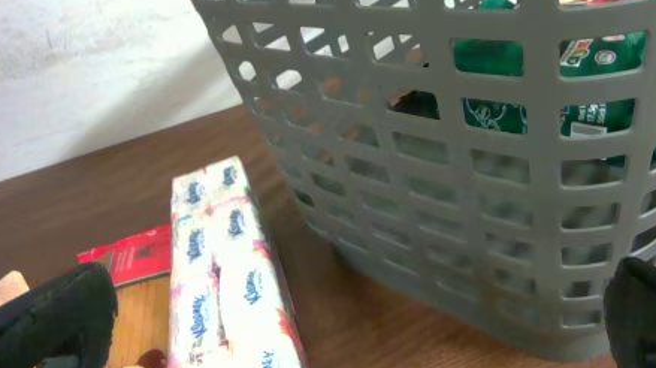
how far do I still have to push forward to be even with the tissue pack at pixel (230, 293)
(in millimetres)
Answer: 113 millimetres along the approach axis.
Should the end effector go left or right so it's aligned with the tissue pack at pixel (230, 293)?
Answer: Going by the photo, left.
